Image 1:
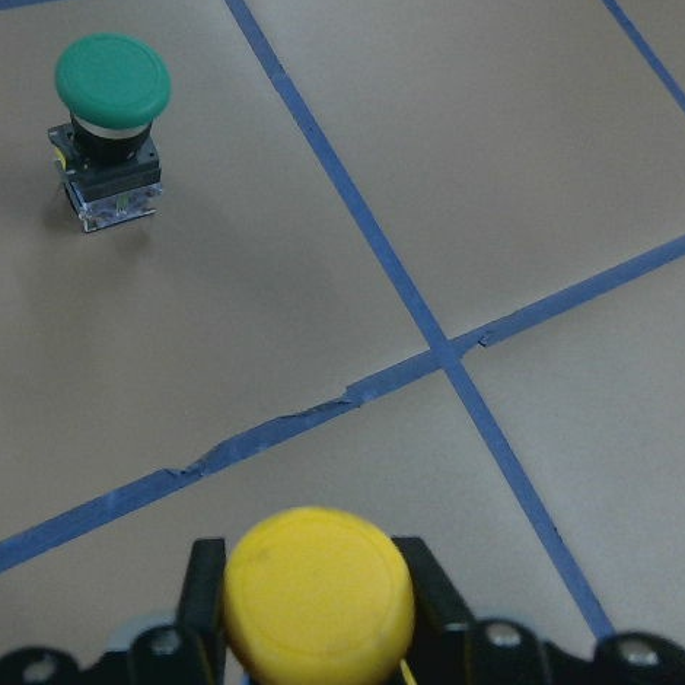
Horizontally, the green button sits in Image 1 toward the left.
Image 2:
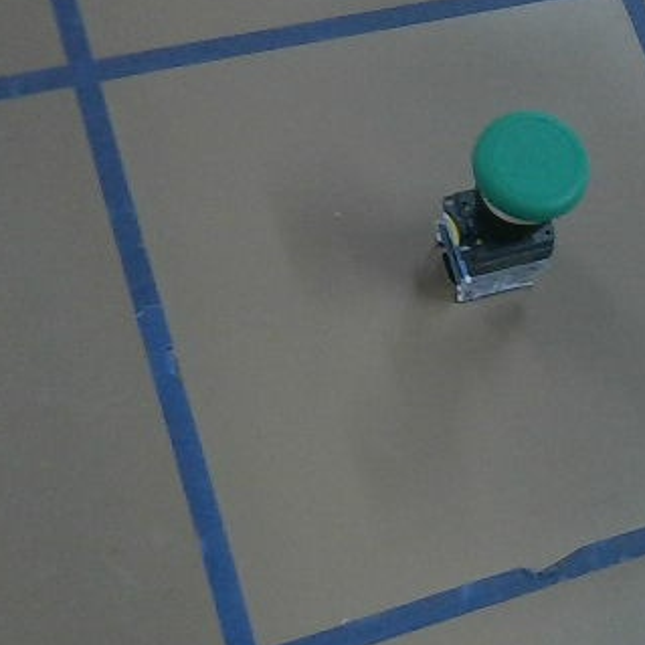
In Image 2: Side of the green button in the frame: right.
